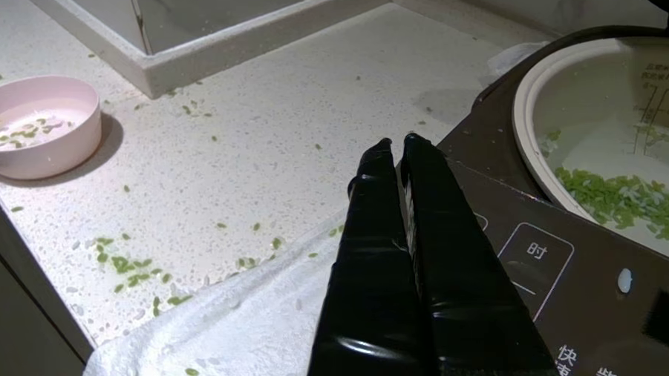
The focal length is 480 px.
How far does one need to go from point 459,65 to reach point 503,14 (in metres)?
0.111

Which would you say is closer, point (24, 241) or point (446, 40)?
point (24, 241)

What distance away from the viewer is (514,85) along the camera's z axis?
0.291m

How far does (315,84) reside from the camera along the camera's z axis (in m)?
0.595

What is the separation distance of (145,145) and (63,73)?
7.59 inches

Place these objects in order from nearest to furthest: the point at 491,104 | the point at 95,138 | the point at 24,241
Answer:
the point at 491,104
the point at 24,241
the point at 95,138

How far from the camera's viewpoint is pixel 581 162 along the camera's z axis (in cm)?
36.3

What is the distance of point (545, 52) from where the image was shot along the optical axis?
1.066 ft

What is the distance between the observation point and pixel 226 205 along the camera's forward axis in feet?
1.467

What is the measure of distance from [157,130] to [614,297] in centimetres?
48.5

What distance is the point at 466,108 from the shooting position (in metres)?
0.561

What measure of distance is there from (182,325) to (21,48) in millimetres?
503

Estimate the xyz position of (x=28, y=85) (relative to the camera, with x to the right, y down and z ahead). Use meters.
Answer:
(-0.312, -0.105, 0.512)

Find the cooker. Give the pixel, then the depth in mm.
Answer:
[632,307], 138 mm

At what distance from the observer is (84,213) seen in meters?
0.442

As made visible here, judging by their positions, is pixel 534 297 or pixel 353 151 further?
pixel 353 151

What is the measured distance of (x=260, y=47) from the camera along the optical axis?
2.104 ft

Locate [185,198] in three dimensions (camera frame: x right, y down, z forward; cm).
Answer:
(-13.6, 1.0, 45.4)
